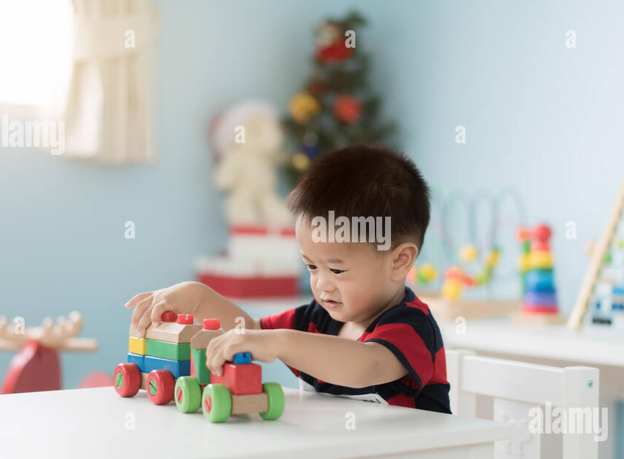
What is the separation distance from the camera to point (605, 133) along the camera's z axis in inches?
112

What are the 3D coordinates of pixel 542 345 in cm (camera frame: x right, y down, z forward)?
(56, 28, 229)

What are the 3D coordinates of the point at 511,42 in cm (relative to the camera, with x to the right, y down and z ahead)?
(65, -61, 313)

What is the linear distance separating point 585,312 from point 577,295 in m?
0.45

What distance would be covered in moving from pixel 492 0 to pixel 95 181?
142 cm

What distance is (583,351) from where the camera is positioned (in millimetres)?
2222

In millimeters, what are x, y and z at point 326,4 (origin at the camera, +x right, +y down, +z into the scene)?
(56, -841, 3613)

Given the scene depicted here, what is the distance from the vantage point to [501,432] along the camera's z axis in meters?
1.04

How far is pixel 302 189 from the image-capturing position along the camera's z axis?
1.31 m

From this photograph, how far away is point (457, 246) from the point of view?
3.24 meters

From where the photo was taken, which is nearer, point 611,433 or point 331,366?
point 331,366

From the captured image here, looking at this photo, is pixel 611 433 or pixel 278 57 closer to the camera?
pixel 611 433

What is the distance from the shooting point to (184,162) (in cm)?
327

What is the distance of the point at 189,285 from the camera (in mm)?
1379

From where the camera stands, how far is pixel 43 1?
2926 millimetres

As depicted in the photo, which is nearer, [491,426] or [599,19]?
[491,426]

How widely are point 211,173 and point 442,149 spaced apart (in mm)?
810

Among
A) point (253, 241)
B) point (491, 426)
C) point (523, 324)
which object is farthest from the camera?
point (253, 241)

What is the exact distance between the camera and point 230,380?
3.45ft

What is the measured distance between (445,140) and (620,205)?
95 centimetres

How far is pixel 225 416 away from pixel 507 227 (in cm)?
222

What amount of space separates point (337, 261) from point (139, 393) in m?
0.32

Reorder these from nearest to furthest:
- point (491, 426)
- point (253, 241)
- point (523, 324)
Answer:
point (491, 426) < point (523, 324) < point (253, 241)
